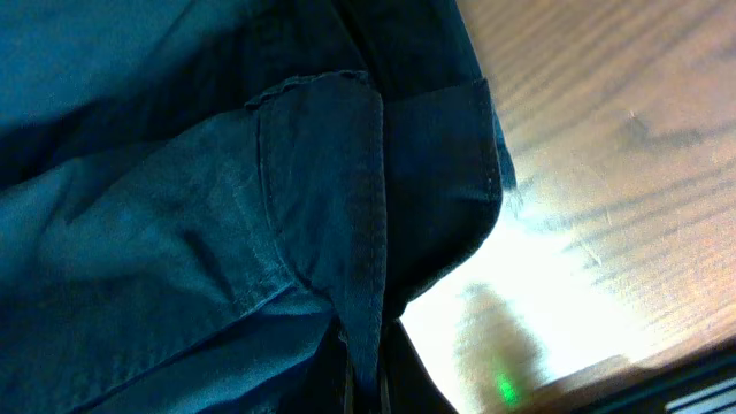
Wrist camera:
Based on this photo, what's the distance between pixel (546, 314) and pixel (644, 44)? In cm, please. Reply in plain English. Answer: A string stretched from pixel (546, 314) to pixel (644, 44) would measure 16.3 centimeters.
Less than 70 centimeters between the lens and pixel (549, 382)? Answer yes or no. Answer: yes
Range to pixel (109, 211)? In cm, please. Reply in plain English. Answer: Pixel (109, 211) sits 17.6 centimeters from the camera.
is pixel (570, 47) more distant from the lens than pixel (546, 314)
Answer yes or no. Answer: no
